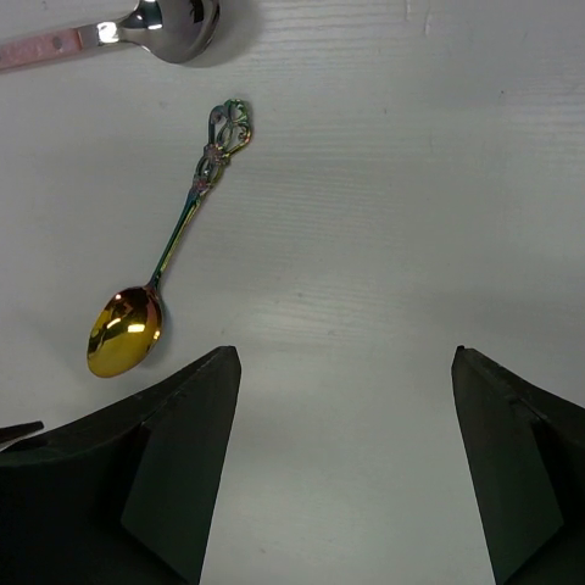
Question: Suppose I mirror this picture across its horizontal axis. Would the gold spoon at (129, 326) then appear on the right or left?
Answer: left

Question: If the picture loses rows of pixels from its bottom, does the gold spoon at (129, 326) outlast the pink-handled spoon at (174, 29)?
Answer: no

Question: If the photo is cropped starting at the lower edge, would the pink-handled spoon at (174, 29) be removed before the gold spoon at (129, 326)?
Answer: no

